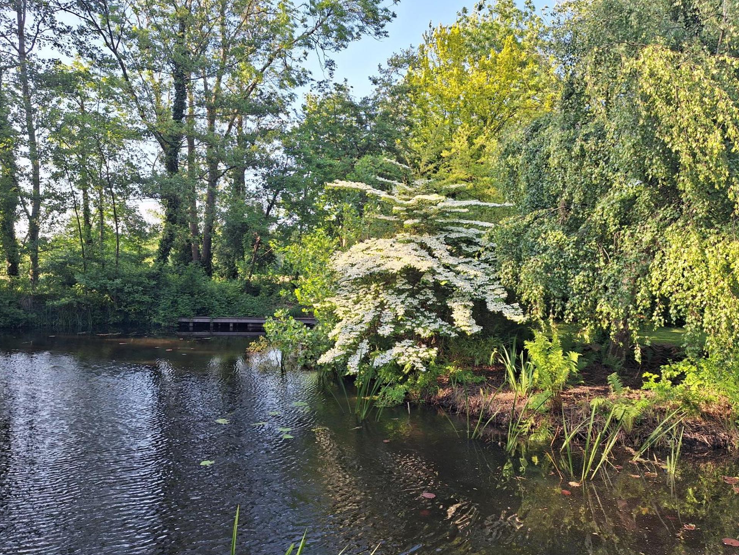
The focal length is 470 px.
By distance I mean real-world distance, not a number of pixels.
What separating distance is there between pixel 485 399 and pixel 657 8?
5.84 m

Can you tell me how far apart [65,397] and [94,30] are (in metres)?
16.4

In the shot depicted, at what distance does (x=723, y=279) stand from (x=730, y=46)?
303 centimetres

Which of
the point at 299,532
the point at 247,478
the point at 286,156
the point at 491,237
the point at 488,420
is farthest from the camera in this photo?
the point at 286,156

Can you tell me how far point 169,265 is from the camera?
60.5ft

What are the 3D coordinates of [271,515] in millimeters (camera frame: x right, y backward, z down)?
(-896, -4281, 2181)

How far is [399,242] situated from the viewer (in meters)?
7.64

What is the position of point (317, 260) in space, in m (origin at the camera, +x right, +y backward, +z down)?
(-1.08, -9.72, -0.35)

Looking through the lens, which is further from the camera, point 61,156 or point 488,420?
point 61,156

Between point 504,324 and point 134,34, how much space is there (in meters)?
18.7

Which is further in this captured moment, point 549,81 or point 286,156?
point 286,156

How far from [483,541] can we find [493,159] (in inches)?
265

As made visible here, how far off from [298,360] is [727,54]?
8764 mm

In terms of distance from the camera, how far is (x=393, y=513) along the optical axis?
4.38 metres

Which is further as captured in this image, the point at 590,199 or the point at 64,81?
the point at 64,81

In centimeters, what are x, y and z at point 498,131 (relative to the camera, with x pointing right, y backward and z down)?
(438, -1593, -494)

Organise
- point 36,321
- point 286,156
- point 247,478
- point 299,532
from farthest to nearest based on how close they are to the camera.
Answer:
point 286,156, point 36,321, point 247,478, point 299,532

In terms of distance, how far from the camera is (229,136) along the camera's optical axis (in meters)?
18.8

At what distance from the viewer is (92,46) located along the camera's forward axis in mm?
18163

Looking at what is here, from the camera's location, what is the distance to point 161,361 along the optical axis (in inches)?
442

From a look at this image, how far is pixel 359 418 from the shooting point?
7.14m

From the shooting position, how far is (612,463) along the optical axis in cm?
554

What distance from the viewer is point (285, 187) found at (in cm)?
1941
